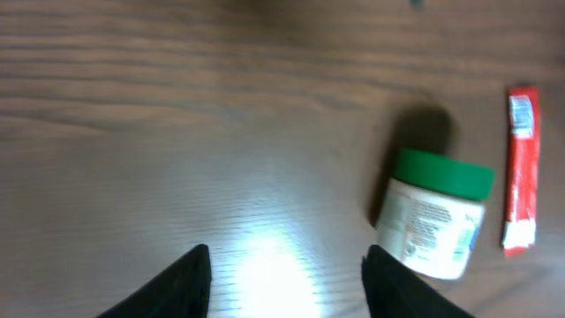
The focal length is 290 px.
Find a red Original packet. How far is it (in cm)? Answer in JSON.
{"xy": [524, 110], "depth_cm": 25.0}
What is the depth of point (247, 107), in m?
0.22
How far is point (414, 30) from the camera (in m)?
0.23
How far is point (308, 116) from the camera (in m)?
0.23
